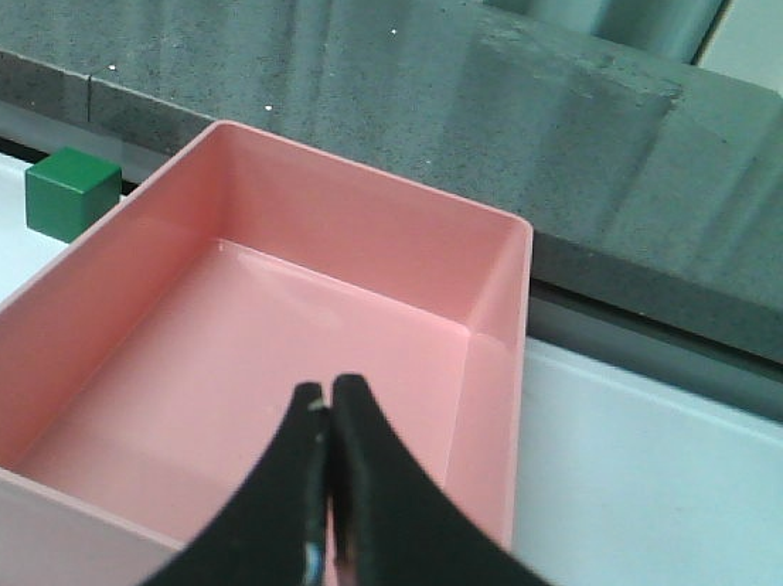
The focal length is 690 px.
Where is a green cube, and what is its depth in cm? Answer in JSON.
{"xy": [72, 187], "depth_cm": 48.4}
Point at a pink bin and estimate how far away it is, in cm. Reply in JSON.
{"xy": [72, 440], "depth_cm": 36.8}
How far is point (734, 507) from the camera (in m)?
0.439
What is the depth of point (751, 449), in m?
0.485
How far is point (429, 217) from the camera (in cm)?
48.6
